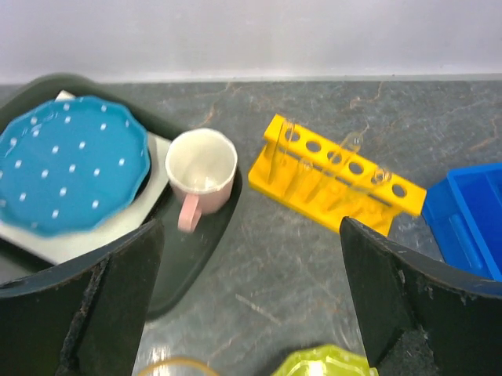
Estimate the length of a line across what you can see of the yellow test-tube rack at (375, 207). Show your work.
Real size ≈ 22.3 cm
Edges: (262, 150), (394, 217)
Size in pixels = √((394 − 262)² + (217 − 150)²) = 148 px
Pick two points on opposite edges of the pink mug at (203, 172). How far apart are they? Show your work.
Real size ≈ 10.9 cm
Edges: (194, 130), (212, 212)
Size in pixels = √((212 − 194)² + (212 − 130)²) = 84 px
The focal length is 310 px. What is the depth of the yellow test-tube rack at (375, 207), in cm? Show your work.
Distance = focal length × real size ÷ size in pixels = 310 × 22.3 ÷ 148 = 46.7 cm
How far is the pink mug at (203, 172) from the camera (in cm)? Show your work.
Distance = focal length × real size ÷ size in pixels = 310 × 10.9 ÷ 84 = 40.2 cm
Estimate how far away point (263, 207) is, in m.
0.466
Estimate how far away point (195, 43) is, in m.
0.500
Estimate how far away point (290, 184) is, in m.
0.427
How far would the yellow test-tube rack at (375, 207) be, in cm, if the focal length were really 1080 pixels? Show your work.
Distance = focal length × real size ÷ size in pixels = 1080 × 22.3 ÷ 148 = 162.7 cm
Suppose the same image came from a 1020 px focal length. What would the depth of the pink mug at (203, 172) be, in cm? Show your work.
Distance = focal length × real size ÷ size in pixels = 1020 × 10.9 ÷ 84 = 132.4 cm
